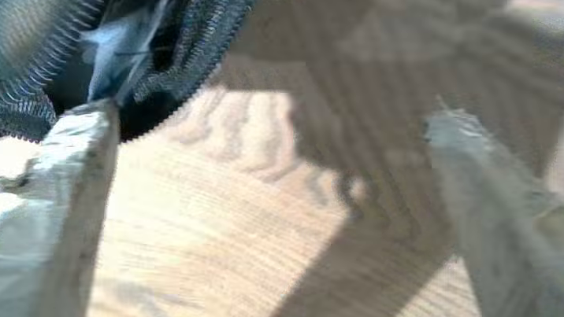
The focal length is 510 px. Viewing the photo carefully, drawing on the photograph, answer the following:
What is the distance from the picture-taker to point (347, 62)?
12.07 inches

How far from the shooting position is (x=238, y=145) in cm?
33.4

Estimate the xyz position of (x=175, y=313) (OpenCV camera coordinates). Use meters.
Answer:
(-0.093, 0.133, 0.430)

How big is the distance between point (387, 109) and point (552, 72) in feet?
0.33

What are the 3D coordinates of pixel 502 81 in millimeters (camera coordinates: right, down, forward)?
(135, -48, 326)

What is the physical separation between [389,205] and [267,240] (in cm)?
9.3

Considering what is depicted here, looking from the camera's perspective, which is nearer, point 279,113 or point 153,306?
point 279,113

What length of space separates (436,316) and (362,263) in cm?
9.8

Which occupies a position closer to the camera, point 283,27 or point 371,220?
point 283,27

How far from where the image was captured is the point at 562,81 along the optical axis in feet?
1.08

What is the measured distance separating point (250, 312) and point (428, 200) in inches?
6.98

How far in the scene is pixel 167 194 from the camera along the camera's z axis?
0.35 metres

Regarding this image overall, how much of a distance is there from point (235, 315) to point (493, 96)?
26.7cm

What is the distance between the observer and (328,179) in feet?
1.17

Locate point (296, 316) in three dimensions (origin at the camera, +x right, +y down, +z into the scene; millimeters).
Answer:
(11, 136, 442)

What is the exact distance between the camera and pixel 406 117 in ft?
1.09

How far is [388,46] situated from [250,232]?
0.17 meters

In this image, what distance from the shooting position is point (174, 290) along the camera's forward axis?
16.29 inches

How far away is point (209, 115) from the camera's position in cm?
31.9

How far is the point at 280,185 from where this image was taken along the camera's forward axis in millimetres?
356
